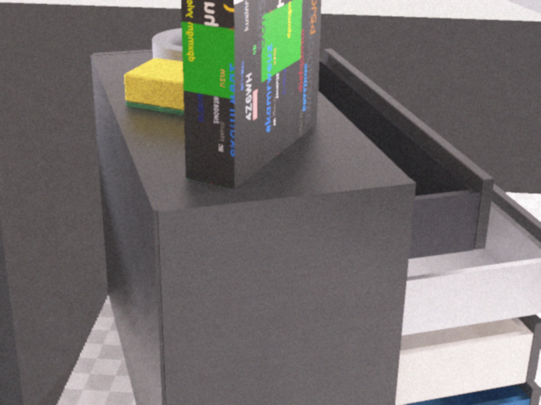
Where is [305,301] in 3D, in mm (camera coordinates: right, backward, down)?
(34, -880, 96)

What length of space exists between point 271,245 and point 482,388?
339 millimetres

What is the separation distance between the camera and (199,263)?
82.8 centimetres

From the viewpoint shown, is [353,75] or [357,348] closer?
[357,348]

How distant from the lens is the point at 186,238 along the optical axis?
2.669 feet

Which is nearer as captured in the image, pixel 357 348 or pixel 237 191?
pixel 237 191

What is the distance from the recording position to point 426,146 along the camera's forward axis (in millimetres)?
1011

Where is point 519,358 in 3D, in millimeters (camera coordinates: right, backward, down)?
(277, -1015, 173)

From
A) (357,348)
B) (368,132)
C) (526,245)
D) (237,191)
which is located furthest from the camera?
(368,132)

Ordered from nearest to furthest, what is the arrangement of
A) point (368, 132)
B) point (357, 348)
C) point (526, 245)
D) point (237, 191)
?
point (237, 191), point (357, 348), point (526, 245), point (368, 132)

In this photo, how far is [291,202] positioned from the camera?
0.828 meters

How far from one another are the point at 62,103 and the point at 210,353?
3407 millimetres

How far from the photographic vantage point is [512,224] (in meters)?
1.044

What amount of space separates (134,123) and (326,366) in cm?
33.1

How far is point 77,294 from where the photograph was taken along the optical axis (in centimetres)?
263.3

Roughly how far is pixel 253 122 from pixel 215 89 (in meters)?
0.058

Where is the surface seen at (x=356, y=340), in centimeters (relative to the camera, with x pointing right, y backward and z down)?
(8.6, -91.8, 13.9)

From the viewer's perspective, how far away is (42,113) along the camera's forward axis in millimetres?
3988

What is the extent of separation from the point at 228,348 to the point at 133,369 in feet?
0.963

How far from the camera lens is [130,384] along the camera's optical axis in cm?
118.3

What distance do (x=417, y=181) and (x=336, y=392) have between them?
256 mm

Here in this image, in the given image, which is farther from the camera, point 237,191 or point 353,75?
point 353,75

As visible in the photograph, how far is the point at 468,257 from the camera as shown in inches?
43.30
